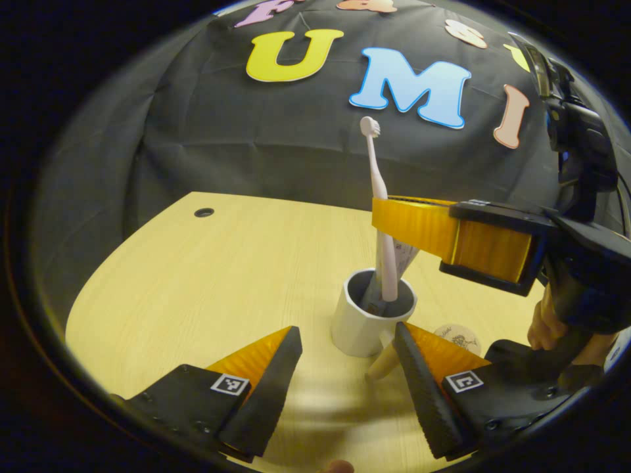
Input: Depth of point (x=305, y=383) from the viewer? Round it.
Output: From where the picture was taken, point (x=305, y=383) is about 0.19 m away.
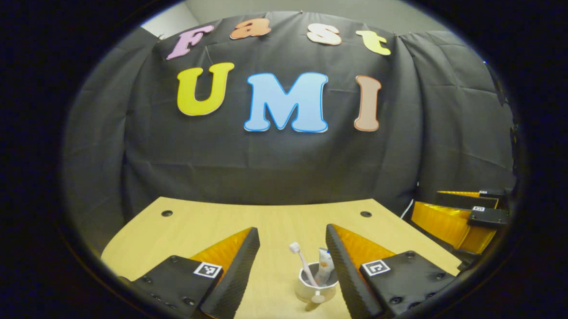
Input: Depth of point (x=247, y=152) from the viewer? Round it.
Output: From where the picture was taken, point (x=247, y=152) is about 0.68 m away.
